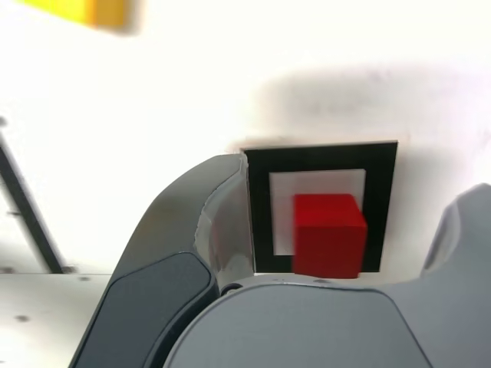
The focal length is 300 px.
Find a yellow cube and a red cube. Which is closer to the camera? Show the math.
Yellow cube: at (98, 13), depth ≈ 13.9 cm
Red cube: at (330, 233), depth ≈ 17.5 cm
Compare the depths: 13.9 < 17.5
Closer: yellow cube
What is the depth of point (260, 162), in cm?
20.0
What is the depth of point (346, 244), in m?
0.177
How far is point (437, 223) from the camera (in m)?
0.207
